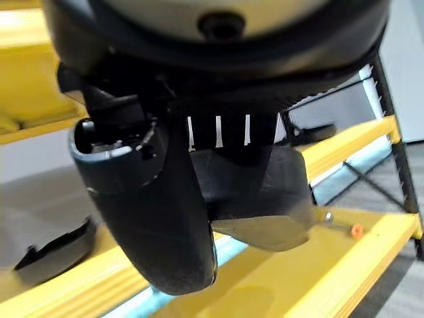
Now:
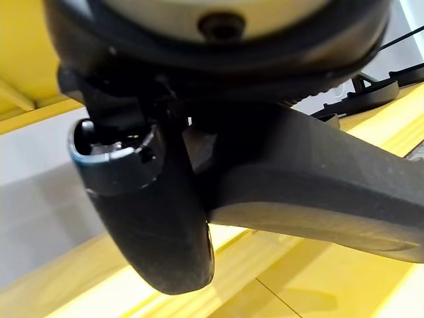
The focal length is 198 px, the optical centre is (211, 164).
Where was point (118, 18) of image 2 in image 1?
on the gripper
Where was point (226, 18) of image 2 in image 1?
on the gripper
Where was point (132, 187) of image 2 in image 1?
on the gripper
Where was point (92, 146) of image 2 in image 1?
on the gripper
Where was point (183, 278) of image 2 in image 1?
on the gripper
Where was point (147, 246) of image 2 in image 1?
on the gripper
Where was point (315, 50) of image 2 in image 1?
on the gripper
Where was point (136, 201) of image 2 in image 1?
on the gripper
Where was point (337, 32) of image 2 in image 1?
on the gripper
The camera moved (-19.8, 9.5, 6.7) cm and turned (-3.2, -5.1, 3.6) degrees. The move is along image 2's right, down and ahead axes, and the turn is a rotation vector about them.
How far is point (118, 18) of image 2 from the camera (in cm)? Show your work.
In image 1: it moves with the camera, so can't triangulate
Depth ≈ 4.3 cm
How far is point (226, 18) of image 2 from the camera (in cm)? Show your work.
In image 1: it moves with the camera, so can't triangulate
Depth ≈ 4.9 cm
